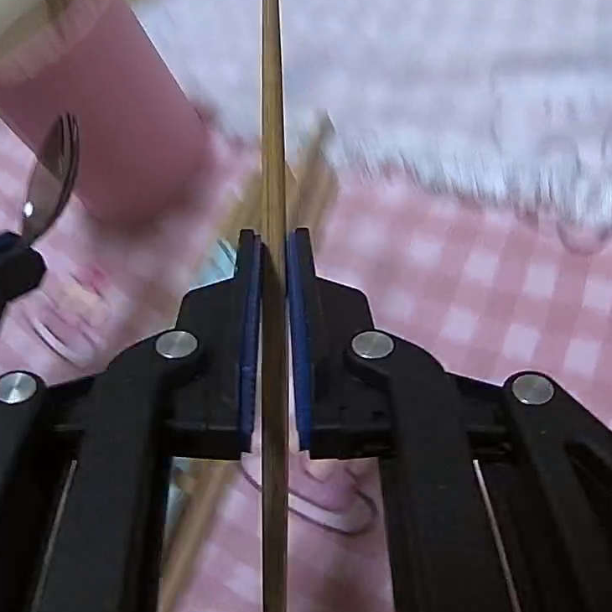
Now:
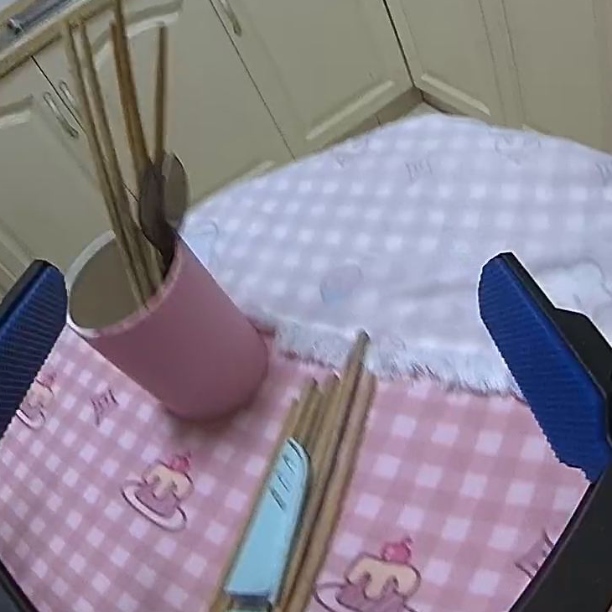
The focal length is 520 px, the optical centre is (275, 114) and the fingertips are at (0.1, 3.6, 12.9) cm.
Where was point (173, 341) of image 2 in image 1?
[91, 105]
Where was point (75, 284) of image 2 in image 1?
out of view
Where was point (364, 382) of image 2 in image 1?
[322, 173]
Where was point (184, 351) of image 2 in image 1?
[104, 121]
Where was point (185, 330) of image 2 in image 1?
[106, 90]
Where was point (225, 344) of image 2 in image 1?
[155, 116]
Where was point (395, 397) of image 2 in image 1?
[362, 202]
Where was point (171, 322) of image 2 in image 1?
[88, 75]
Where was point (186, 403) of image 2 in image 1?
[105, 197]
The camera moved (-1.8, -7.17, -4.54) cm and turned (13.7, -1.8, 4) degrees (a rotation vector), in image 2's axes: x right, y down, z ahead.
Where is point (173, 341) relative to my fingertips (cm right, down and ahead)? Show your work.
Match in image 1: (91, 105)
Lens distortion: too large to triangulate
Estimated depth ~ 24.7 cm
Right of the camera ~ -5.2 cm
Down from the camera ~ 11.8 cm
From the fingertips = (right, down, depth) - fingertips = (-5.2, 11.8, 24.7) - (0.1, 3.6, 12.9) = (-5.3, 8.2, 11.8) cm
Would closing now pinch that exact spot? no
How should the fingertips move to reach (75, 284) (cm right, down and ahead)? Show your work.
Match in image 1: out of view, so can't triangulate
Estimated depth ~ 27.6 cm
Right of the camera ~ -11.6 cm
Down from the camera ~ 9.9 cm
From the fingertips = (right, down, depth) - fingertips = (-11.6, 9.9, 27.6) - (0.1, 3.6, 12.9) = (-11.7, 6.3, 14.7) cm
Would closing now pinch that exact spot? no
